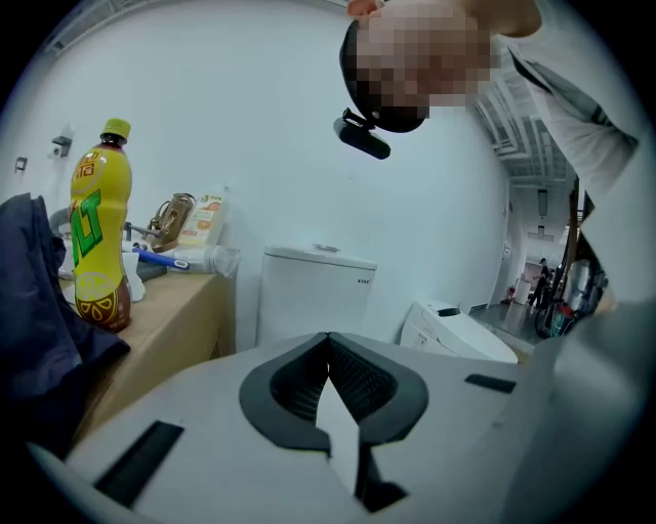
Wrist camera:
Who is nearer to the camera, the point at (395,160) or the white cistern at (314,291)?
white cistern at (314,291)

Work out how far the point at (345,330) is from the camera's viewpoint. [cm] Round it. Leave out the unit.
51

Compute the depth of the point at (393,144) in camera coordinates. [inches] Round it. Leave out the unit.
25

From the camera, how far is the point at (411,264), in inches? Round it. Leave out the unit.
32

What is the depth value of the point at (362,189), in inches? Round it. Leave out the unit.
25

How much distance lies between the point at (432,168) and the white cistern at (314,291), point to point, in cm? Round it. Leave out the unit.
98

